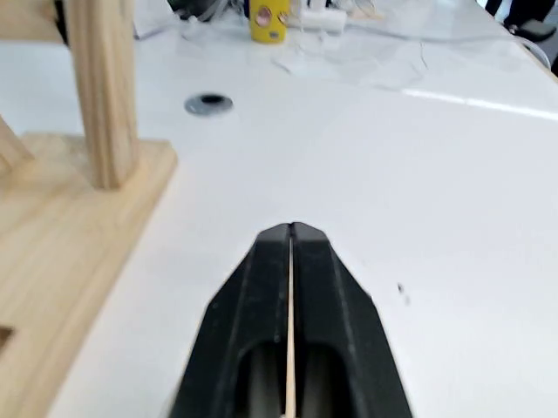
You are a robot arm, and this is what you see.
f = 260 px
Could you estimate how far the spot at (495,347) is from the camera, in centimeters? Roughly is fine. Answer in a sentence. Its depth is about 16 centimetres.
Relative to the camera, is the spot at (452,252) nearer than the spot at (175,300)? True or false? False
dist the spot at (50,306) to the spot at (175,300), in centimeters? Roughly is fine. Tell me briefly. Looks like 6 centimetres.
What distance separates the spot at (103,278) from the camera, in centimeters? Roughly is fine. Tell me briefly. 16 centimetres.
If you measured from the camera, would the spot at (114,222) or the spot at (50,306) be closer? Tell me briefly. The spot at (50,306), by the look of it.
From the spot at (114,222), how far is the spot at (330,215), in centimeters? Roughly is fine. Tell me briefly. Best guess: 16 centimetres.
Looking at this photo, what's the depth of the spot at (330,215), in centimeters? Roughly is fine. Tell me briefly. Depth: 22 centimetres.
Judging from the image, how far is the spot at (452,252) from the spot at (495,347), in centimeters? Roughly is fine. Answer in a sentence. The distance is about 7 centimetres.
